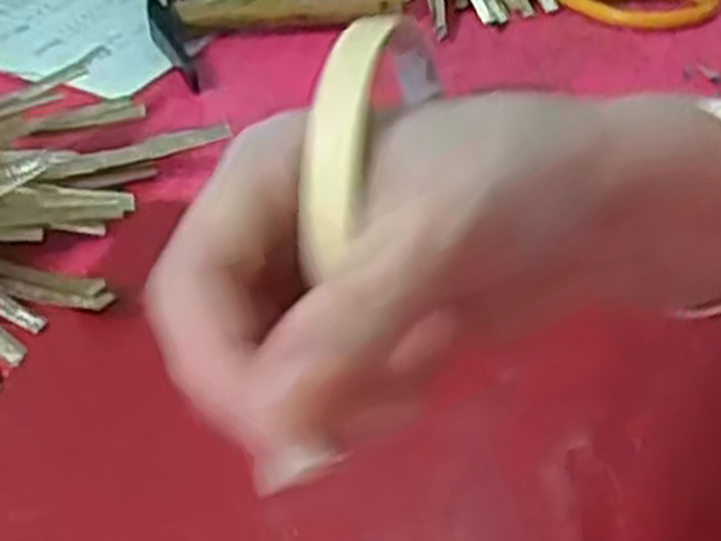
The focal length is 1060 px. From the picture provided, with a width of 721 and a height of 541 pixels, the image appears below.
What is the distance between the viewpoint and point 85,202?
50.0 centimetres

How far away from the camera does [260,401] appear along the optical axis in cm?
17.6

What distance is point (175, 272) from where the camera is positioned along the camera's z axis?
19.7 cm

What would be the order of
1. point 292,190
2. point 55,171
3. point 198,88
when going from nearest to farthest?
point 292,190
point 55,171
point 198,88

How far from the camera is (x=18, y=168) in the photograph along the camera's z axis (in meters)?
0.489

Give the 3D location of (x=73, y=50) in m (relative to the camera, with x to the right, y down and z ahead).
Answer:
(-0.179, -0.137, 0.663)

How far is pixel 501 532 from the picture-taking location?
0.338m

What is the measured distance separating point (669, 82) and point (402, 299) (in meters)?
0.457

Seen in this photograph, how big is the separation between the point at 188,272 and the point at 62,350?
0.781 feet

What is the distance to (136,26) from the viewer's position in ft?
2.211

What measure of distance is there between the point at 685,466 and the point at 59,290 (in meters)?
0.254

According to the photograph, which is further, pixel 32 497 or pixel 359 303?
pixel 32 497

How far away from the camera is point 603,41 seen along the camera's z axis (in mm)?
627

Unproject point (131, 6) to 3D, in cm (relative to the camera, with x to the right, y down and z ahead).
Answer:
(-15.0, -17.3, 69.6)

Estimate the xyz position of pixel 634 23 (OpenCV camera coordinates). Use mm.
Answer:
(166, -150, 641)

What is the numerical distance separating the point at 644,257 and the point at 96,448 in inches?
8.24

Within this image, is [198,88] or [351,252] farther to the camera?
[198,88]

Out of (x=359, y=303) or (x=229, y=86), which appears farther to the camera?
(x=229, y=86)

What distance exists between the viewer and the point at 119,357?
0.403 meters

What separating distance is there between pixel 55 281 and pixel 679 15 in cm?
40.6

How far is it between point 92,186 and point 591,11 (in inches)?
12.92

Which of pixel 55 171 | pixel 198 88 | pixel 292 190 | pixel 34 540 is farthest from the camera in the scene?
pixel 198 88

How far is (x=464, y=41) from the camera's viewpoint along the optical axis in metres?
0.645
